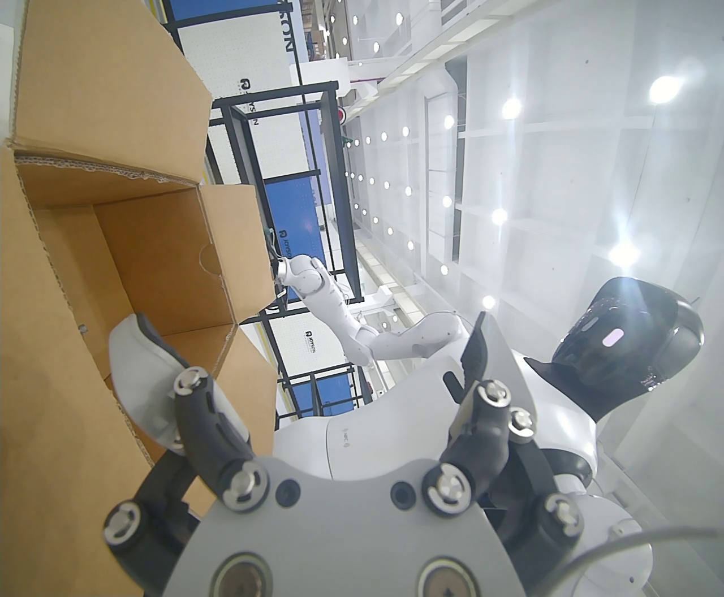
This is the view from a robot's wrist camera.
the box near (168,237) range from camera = 0.413 metres
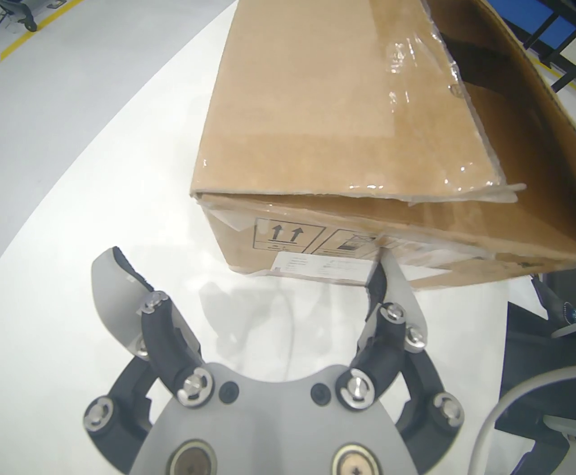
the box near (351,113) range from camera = 0.088 metres
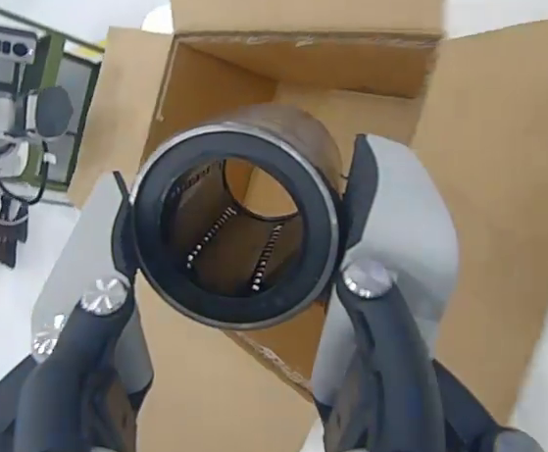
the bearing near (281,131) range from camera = 0.109 metres
